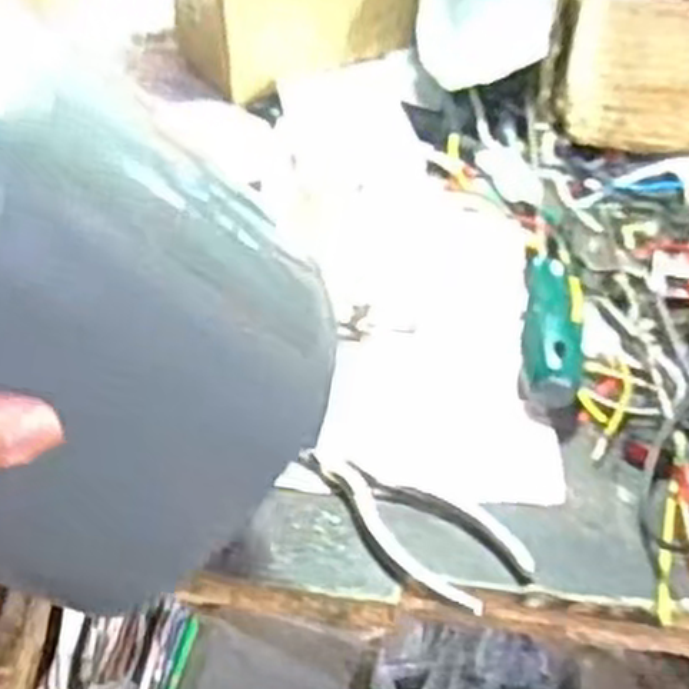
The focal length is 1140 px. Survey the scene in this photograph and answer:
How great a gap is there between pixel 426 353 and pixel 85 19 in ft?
1.369

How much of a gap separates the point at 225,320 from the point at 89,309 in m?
0.046

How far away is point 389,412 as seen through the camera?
53.4cm

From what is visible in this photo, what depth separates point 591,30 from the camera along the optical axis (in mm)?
674

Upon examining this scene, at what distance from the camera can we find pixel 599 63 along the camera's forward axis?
0.670 m

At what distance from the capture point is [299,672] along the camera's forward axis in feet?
1.853

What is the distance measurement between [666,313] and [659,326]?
1.1 centimetres

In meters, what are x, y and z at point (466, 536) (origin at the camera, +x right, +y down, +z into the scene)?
(0.050, 0.079, 0.467)

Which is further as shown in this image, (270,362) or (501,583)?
(501,583)

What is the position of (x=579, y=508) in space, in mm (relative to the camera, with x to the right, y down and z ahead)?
(101, 71, 493)

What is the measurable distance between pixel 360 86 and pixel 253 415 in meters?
0.401

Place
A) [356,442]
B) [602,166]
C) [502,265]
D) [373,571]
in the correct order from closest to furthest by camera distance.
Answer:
[373,571], [356,442], [502,265], [602,166]

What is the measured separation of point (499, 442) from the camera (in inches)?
20.49

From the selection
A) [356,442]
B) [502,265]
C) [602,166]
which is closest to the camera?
[356,442]

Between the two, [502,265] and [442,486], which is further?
[502,265]

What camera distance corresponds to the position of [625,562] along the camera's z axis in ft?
1.533

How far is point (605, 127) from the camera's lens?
670 mm

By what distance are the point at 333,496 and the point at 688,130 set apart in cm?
33.3

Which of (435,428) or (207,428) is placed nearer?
(207,428)

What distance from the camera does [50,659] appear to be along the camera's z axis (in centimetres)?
54.9

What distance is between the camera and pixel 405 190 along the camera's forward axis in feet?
2.096

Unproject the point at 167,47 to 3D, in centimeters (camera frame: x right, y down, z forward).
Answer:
(-12.4, -20.7, 80.1)

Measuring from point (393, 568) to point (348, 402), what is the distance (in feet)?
0.350
